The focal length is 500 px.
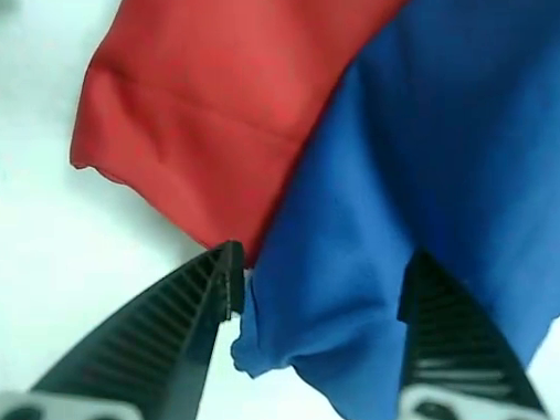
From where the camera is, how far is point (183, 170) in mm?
166

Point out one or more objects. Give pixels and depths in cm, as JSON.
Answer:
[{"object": "red shirt", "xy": [239, 56], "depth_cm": 15.9}]

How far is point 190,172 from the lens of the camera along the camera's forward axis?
166mm

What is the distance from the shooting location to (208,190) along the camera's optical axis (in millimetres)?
167

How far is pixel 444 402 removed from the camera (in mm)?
80

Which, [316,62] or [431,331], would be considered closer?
[431,331]

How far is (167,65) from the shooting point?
0.159 metres

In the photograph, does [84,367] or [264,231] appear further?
[264,231]

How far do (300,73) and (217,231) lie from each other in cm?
6.0

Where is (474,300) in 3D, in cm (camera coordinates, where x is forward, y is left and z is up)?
(10.9, -4.2, -1.9)

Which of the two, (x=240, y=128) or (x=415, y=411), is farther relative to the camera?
(x=240, y=128)

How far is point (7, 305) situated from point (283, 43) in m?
0.157

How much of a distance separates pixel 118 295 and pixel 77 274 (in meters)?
0.019

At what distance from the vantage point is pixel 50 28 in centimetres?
17.9

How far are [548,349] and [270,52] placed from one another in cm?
20.2

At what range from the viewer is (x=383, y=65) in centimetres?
15.1

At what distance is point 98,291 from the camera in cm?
21.2

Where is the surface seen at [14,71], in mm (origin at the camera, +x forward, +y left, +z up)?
(182, 99, 52)
